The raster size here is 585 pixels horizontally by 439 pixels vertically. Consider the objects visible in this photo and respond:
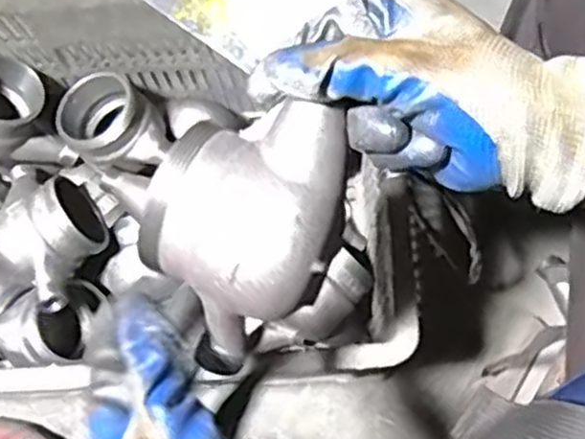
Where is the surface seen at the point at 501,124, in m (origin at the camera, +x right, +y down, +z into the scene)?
(0.085, -0.039, 0.302)

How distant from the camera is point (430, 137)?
0.32m

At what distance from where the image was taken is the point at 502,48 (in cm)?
30.7

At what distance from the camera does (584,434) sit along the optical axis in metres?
0.30

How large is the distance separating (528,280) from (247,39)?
0.39m

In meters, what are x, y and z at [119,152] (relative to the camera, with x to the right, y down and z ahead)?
(-0.162, -0.063, 0.711)

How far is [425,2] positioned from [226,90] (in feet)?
1.50

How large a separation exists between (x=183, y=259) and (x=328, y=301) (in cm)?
34.6

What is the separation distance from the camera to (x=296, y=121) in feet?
1.12

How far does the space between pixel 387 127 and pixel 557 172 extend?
73 mm

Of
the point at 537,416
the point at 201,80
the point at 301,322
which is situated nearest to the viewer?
the point at 537,416

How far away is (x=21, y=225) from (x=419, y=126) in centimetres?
45.5

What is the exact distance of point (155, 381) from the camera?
0.32m

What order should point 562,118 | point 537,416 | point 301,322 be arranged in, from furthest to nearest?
point 301,322 > point 537,416 > point 562,118

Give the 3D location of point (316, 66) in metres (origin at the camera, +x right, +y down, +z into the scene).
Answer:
(0.010, -0.065, 0.319)

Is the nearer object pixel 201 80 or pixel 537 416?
pixel 537 416

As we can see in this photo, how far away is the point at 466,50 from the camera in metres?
0.31

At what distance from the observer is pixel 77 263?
2.213ft

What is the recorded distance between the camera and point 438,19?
32.0cm

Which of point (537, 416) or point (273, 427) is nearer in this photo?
point (537, 416)

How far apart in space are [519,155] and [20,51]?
1.737ft

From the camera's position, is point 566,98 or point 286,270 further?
point 286,270

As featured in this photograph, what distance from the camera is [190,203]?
0.34 m
